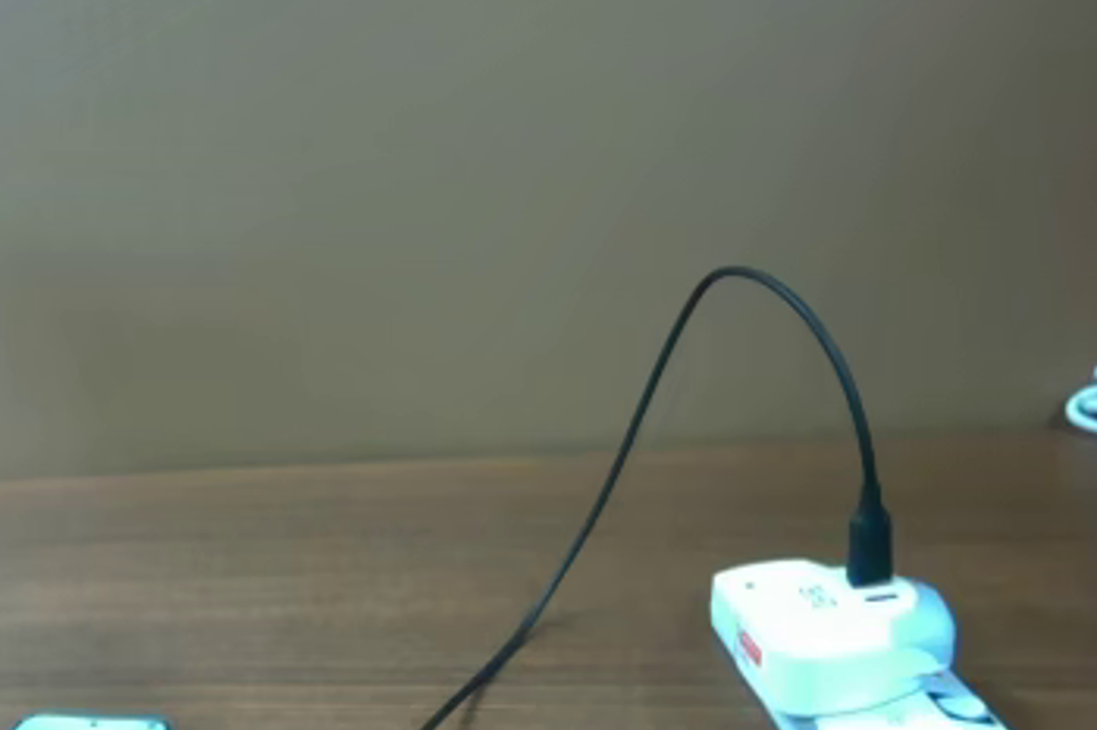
(1) Is the white plug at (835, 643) narrow enough for the fingers, given they open to 12 cm?
Solution: Yep.
(2) which direction does the white plug have to move sideways to be centered in the pic?
Solution: Left.
